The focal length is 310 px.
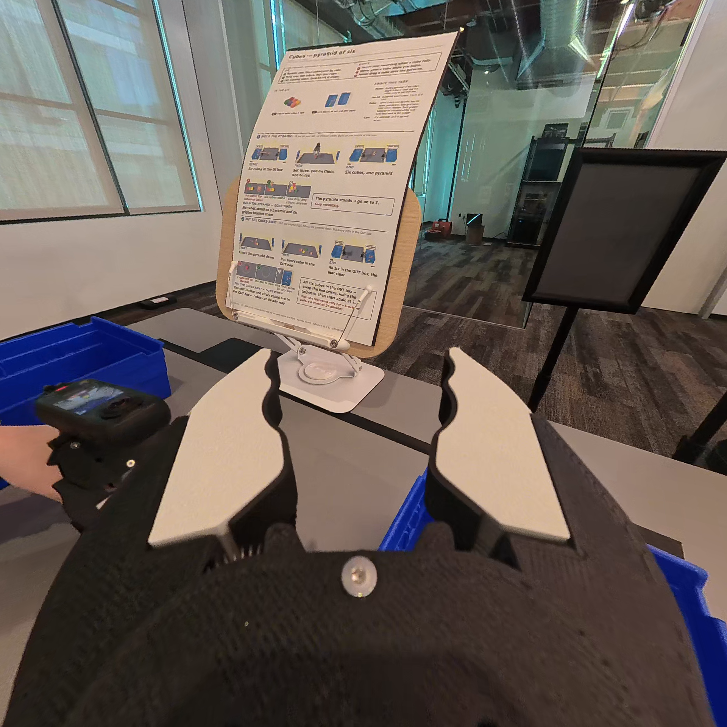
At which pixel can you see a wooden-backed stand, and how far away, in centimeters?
(326, 373), 59.6 centimeters

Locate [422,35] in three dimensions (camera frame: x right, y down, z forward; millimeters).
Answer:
(81, -446, 415)

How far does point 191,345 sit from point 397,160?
0.582 meters

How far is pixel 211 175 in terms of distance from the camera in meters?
3.106

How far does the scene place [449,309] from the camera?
9.778ft

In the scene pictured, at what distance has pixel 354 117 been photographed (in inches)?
16.59

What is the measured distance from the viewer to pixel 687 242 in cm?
280.1

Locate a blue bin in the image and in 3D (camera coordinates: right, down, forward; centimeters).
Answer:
[78,354], at (-52.2, -1.7, 56.0)

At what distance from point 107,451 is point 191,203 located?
11.804 feet

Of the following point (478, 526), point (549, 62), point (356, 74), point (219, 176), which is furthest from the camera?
point (549, 62)

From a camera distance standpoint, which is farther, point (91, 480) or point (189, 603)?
point (91, 480)

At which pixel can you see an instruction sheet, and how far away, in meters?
(338, 189), 0.423 meters

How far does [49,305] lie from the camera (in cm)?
227.6

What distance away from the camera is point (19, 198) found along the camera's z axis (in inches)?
80.45

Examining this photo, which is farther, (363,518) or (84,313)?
(84,313)

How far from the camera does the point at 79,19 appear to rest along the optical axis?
208.9 centimetres

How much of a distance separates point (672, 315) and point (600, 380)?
188.9cm

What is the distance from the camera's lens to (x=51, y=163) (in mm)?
2134

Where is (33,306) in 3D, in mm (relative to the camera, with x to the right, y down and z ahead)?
(-2381, -409, 2203)

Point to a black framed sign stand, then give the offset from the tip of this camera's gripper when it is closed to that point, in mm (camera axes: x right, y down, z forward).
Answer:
[625,232], offset (543, -265, 485)

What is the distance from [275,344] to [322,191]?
0.380m

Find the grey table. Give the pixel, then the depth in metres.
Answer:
[354,452], 0.445 metres
